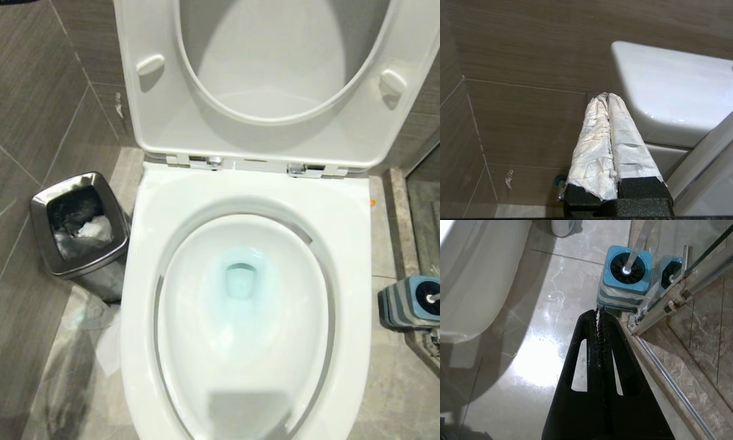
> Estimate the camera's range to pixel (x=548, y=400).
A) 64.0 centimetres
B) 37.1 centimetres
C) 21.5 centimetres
A) 64.0 centimetres
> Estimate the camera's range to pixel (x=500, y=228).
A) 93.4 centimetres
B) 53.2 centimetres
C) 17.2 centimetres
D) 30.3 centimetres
B) 53.2 centimetres
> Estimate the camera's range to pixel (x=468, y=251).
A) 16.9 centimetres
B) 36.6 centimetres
B) 36.6 centimetres
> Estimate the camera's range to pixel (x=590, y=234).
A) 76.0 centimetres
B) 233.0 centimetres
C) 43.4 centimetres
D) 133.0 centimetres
A) 76.0 centimetres
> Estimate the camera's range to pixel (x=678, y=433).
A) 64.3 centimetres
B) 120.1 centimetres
A) 64.3 centimetres
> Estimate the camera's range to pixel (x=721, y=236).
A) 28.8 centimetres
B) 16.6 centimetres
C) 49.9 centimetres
A) 28.8 centimetres
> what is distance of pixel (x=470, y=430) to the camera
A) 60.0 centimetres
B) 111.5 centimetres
A) 60.0 centimetres
